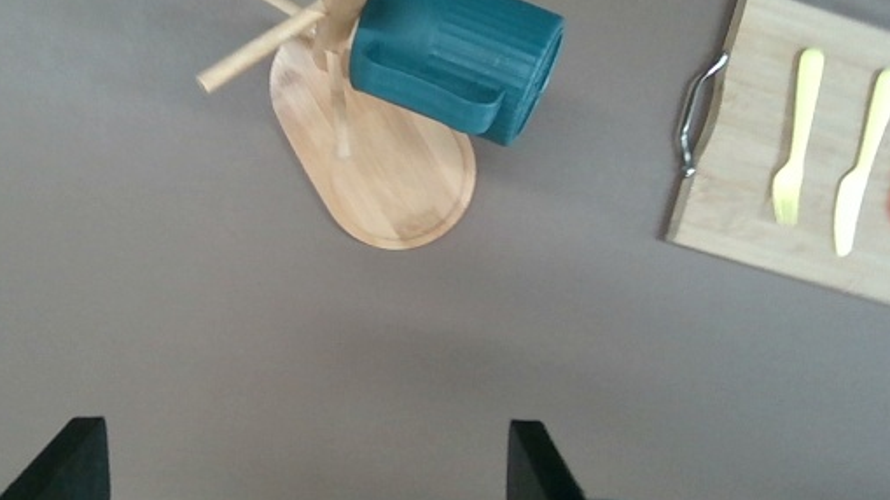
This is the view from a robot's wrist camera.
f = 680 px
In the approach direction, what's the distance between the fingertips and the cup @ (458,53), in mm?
Roughly 195 millimetres

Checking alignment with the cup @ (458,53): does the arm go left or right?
Right

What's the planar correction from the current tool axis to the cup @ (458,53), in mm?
Right by 66 millimetres, up by 123 millimetres

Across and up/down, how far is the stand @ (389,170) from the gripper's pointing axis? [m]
Right by 0.044 metres, up by 0.053 metres

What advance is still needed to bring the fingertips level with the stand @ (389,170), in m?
Roughly 0.439 metres

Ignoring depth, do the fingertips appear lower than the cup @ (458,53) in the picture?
Yes

